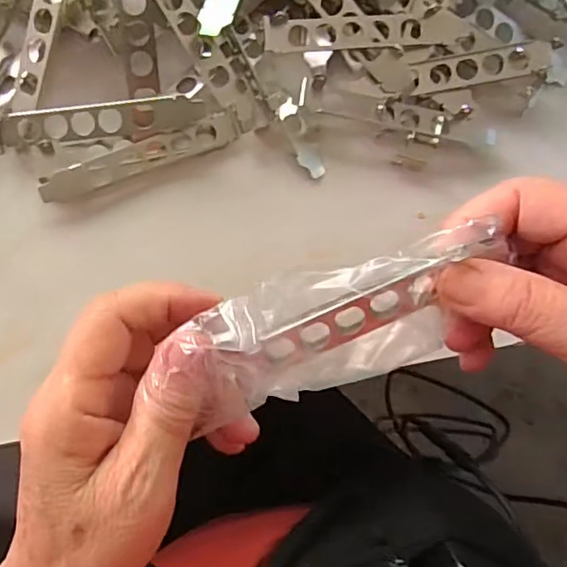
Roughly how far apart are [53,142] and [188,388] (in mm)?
185

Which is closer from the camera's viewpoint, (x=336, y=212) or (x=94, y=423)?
(x=94, y=423)

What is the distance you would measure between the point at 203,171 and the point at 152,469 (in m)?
0.184

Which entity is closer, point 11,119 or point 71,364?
point 71,364

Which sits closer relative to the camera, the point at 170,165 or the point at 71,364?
the point at 71,364

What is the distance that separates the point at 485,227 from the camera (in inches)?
9.11

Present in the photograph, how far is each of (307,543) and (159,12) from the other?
12.73 inches

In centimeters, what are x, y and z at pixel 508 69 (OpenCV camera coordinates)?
(13.1, -12.7, 34.7)

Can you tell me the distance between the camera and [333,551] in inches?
13.18

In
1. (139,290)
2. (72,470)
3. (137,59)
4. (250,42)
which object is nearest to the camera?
(72,470)

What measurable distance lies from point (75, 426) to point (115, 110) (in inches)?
7.15

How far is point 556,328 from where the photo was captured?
213 millimetres

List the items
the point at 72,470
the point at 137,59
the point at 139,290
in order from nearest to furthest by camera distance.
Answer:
the point at 72,470, the point at 139,290, the point at 137,59

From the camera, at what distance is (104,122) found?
11.99 inches

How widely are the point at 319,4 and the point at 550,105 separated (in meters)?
0.159

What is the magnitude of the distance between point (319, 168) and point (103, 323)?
0.178 metres

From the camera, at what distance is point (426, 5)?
33.4 centimetres

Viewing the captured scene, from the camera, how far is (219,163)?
0.331m

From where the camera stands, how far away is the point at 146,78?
307 mm

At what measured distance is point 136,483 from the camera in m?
0.199

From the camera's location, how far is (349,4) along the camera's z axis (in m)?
0.329

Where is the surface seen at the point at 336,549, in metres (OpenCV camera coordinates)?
(0.030, 0.156, 0.335)

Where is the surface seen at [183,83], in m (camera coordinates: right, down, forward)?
(-0.061, -0.121, 0.332)
